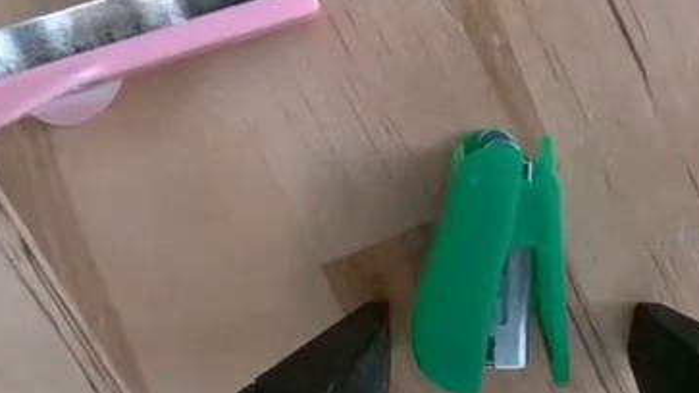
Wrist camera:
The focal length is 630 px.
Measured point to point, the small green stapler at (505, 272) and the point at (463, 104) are 2.7 centimeters apart.
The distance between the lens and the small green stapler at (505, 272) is 8.8 centimeters.
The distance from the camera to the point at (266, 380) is 7.7 centimeters.
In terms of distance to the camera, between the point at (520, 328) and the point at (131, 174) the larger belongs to the point at (131, 174).
